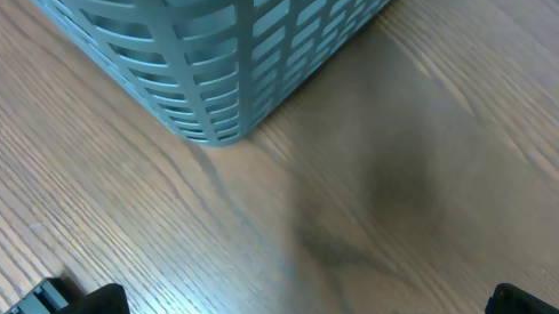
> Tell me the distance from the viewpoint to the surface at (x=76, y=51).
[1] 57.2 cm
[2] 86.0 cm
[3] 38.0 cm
3
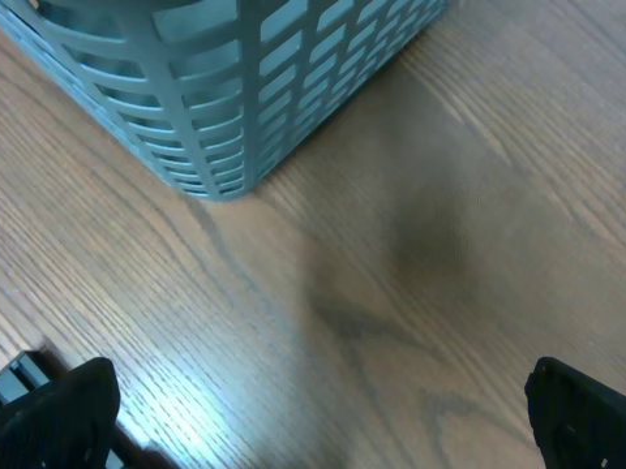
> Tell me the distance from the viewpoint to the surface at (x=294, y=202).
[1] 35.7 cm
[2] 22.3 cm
1
